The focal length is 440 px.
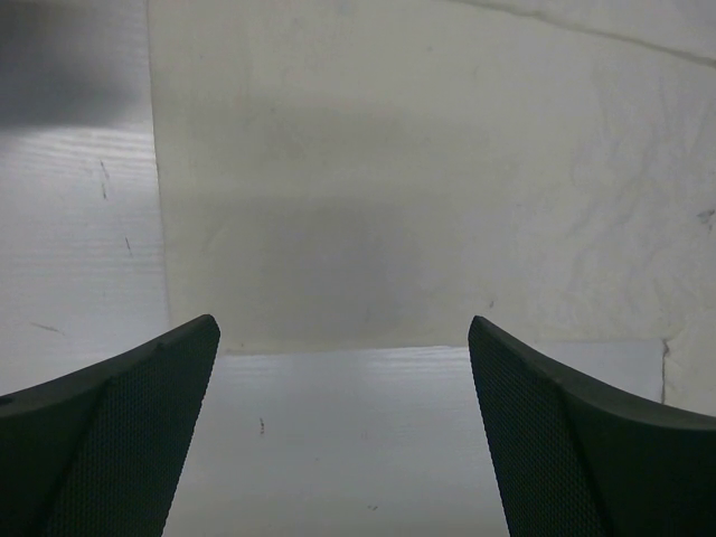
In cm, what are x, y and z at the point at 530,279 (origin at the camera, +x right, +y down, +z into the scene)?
(12.8, 0.5, 32.6)

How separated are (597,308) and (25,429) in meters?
0.37

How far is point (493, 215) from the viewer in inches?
11.97

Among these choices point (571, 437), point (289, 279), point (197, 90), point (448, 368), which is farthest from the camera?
point (448, 368)

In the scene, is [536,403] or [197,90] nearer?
[536,403]

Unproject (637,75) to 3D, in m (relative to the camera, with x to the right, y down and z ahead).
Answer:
(0.195, -0.138, 0.304)

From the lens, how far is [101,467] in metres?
0.08

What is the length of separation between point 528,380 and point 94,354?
0.26m

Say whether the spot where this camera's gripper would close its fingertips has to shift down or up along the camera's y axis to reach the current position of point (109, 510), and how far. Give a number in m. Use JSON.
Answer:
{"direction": "down", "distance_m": 0.030}

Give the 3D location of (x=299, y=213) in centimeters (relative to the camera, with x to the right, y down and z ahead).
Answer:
(-3.6, -3.6, 27.0)

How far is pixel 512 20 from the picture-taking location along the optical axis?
27.2 centimetres

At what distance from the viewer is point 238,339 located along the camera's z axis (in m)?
0.28

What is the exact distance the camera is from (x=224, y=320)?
0.905ft

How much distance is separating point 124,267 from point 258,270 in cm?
7.6

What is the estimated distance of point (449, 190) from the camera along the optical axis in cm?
29.1

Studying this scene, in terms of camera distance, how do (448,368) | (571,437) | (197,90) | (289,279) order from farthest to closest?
(448,368) > (289,279) > (197,90) > (571,437)

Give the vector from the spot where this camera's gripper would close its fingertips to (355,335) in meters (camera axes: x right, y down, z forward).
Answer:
(0.004, 0.026, 0.152)

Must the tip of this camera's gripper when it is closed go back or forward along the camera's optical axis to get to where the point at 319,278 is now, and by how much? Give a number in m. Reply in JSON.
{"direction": "forward", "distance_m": 0.135}

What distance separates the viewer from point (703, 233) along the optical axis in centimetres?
35.8

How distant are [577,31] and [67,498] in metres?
0.35

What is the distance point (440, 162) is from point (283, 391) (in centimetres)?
18.5

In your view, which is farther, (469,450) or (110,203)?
(469,450)

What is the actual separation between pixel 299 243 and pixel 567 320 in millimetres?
221

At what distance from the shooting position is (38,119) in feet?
0.73

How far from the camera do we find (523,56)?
0.918ft

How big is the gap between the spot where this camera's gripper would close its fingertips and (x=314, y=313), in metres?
0.14

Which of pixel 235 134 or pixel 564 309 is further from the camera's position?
pixel 564 309
